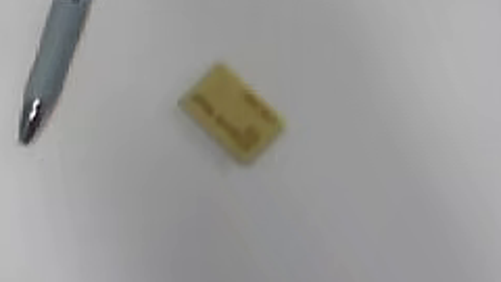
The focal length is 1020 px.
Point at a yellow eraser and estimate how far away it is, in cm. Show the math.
Pixel: (222, 103)
Opposite edges: (199, 82), (267, 146)
Size in pixels = √((267 − 199)² + (146 − 82)²) = 93 px
Real size ≈ 3.2 cm
Depth = focal length × real size ÷ size in pixels = 1020 × 3.2 ÷ 93 = 35.1 cm
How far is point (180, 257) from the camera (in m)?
0.361
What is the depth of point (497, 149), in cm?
37.0
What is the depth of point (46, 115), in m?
0.355
